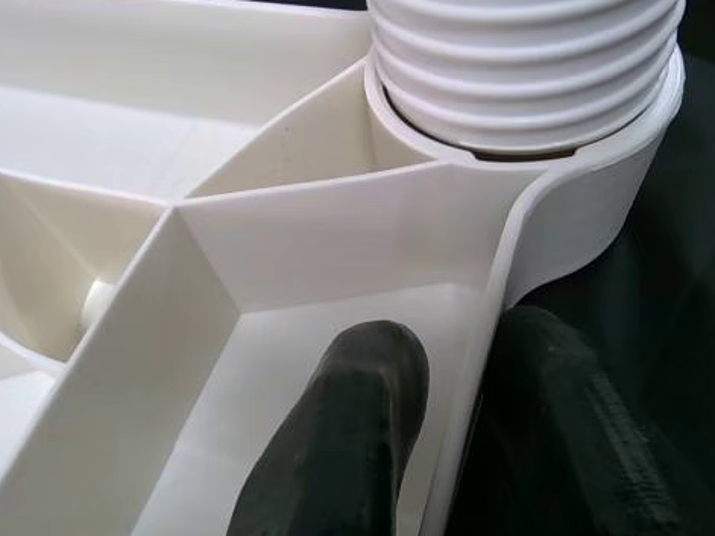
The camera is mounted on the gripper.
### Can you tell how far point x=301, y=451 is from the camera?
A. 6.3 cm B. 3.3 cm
A

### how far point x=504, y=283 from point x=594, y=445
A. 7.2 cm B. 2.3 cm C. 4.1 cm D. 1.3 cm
C

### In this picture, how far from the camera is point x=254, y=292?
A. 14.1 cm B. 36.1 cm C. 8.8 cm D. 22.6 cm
A

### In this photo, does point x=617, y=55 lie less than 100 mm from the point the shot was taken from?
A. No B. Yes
B

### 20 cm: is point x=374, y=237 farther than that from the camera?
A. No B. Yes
A

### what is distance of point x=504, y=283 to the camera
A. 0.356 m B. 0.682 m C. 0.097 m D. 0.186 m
C

